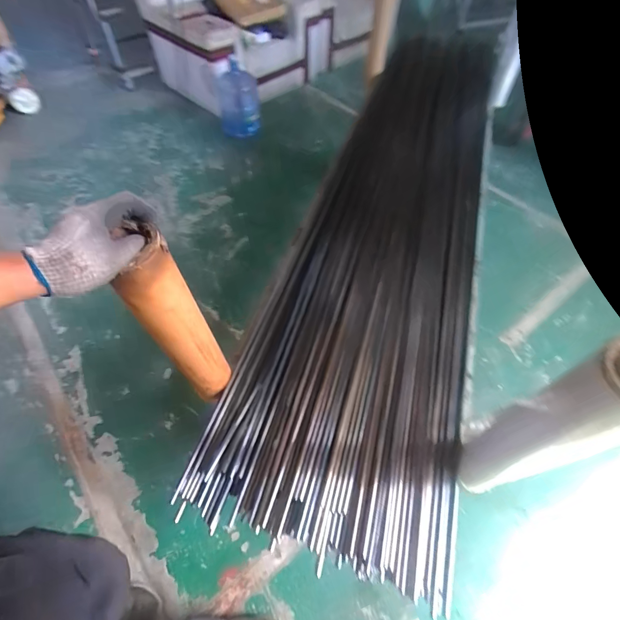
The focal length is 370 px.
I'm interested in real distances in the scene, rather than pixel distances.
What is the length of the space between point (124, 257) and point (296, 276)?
594 mm

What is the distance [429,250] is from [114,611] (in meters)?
1.008

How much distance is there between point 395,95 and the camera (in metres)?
1.612

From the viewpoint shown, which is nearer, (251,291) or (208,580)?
(208,580)

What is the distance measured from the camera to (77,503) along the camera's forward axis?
4.020 feet

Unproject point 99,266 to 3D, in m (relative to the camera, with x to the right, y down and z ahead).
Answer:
(-0.246, -0.051, 0.424)

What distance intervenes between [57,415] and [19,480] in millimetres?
233

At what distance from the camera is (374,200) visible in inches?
45.59

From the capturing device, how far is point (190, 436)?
1.365m

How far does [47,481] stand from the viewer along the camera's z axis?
126.1 centimetres

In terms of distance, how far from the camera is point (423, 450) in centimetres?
74.4

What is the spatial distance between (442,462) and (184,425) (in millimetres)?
1012

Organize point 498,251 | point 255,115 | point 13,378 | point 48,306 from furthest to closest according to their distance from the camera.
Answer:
point 255,115 > point 498,251 > point 48,306 > point 13,378

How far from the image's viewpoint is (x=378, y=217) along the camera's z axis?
3.663ft

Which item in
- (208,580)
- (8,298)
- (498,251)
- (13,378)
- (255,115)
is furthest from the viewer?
(255,115)

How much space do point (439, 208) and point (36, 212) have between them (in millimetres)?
2330

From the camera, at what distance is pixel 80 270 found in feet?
1.361

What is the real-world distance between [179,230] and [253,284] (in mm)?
523

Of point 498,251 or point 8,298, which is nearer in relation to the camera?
point 8,298

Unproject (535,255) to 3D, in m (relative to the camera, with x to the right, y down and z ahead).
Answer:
(1.192, -0.286, 1.937)

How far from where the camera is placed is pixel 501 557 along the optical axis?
1166mm

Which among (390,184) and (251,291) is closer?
(390,184)

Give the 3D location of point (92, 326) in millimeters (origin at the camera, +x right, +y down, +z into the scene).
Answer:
(-969, 74, 1622)
